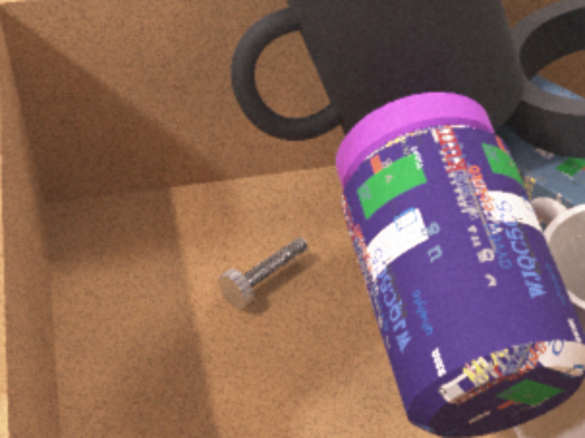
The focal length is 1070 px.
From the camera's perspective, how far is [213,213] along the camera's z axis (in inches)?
22.00

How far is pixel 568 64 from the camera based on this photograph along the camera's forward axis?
1.876 ft

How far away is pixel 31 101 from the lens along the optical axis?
523mm

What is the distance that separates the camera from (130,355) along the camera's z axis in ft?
1.599

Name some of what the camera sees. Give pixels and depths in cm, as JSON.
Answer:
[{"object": "bolt", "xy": [246, 284], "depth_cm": 49.7}]

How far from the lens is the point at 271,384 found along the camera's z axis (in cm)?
47.3

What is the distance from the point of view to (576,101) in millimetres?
454

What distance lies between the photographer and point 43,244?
0.521 metres
